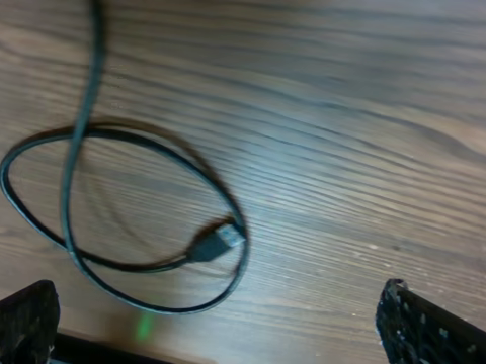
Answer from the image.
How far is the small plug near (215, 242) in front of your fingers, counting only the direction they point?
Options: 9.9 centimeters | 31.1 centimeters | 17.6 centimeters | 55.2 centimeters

9.9 centimeters

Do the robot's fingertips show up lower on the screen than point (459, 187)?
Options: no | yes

yes

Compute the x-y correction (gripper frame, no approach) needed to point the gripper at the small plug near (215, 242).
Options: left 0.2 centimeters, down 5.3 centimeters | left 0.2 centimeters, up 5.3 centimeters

left 0.2 centimeters, down 5.3 centimeters

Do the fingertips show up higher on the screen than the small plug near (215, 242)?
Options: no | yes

no

